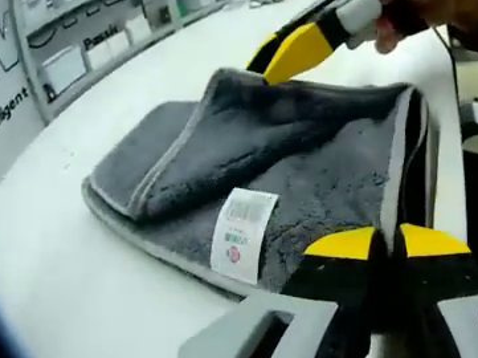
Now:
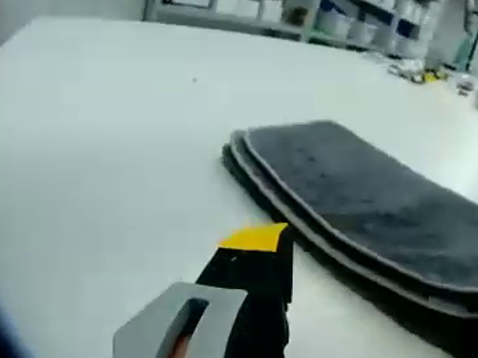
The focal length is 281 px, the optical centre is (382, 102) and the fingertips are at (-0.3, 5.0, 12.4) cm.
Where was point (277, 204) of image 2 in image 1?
[122, 232]
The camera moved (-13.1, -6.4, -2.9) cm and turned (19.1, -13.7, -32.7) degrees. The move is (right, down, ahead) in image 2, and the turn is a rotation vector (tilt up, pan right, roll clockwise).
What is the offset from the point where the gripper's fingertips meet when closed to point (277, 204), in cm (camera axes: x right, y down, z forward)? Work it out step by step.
Same point in image 1: (122, 232)
Lens distortion: too large to triangulate
Depth by eye ≈ 20.6 cm
Right of the camera ≈ -8.6 cm
Down from the camera ≈ 8.3 cm
Offset = (right, down, depth) - fingertips = (-8.6, 8.3, 20.6) - (-0.3, 5.0, 12.4) = (-8.3, 3.3, 8.2) cm
Would closing now pinch that exact spot? no
